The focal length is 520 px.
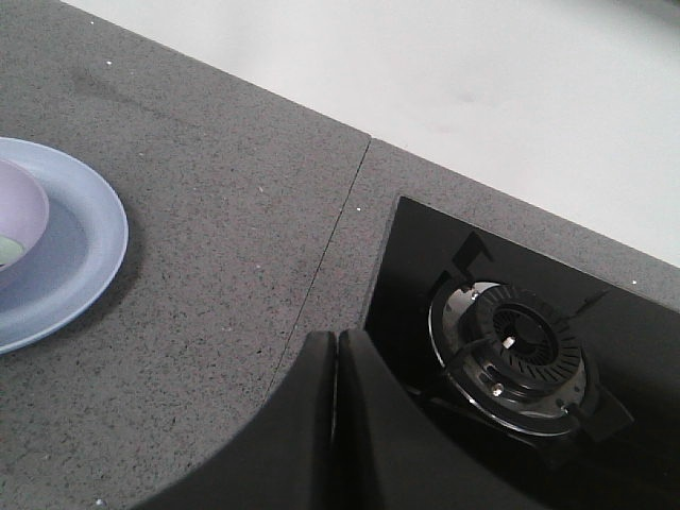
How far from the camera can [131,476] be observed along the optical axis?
1.159ft

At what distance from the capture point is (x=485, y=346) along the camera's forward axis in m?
0.48

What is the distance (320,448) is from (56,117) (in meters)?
0.59

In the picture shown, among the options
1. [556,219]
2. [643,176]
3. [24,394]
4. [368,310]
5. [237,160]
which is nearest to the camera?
[24,394]

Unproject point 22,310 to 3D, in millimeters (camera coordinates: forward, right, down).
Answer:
(398, -237, 55)

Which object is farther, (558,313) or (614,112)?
(614,112)

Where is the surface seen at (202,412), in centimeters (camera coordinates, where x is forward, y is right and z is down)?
(39.7, -10.3, 13.1)

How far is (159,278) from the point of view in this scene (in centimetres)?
46.5

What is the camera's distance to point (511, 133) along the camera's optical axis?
66.7cm

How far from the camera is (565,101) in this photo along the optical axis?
62.3 centimetres

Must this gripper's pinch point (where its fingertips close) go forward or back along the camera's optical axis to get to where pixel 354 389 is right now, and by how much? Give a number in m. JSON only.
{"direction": "back", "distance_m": 0.030}

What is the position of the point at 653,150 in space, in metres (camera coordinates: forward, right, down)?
(0.637, 0.379, -0.106)

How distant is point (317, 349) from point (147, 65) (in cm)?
66.0

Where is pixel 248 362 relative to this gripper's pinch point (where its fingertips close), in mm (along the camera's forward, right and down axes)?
(316, -75, 74)

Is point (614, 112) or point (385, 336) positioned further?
point (614, 112)

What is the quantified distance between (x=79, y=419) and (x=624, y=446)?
1.514 ft

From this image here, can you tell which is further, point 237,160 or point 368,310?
point 237,160

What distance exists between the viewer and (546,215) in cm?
72.3

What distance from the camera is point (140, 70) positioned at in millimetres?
658

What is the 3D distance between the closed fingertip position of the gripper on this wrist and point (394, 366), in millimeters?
364

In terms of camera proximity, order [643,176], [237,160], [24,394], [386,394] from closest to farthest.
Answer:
1. [386,394]
2. [24,394]
3. [237,160]
4. [643,176]

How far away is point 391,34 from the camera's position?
0.62 meters

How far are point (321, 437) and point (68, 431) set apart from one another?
0.35 meters

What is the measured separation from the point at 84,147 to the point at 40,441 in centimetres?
30.6

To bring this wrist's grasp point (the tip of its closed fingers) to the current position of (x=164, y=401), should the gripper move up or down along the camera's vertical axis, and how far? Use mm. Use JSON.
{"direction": "down", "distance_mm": 92}

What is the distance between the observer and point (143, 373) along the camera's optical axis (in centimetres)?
40.3

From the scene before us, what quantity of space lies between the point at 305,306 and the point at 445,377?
0.472ft
